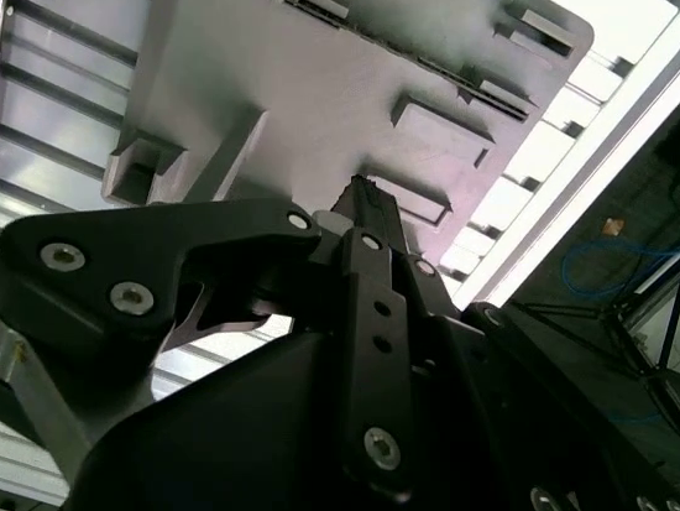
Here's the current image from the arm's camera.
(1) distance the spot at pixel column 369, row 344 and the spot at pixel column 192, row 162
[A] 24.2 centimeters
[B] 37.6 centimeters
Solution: A
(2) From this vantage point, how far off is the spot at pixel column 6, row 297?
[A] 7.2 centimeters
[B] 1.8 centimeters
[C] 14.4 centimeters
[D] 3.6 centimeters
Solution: A
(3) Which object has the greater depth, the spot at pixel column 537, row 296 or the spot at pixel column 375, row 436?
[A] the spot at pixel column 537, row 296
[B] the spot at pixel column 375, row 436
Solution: A
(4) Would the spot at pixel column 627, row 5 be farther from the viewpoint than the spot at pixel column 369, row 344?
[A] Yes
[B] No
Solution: A
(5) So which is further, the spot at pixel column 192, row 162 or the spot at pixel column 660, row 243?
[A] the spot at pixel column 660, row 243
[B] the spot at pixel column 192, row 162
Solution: A
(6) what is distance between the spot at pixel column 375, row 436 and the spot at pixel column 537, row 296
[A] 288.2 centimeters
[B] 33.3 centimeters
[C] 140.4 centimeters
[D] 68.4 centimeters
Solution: C
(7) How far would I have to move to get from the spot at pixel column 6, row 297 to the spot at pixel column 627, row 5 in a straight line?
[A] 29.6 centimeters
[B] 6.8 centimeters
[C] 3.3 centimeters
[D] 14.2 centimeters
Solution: A
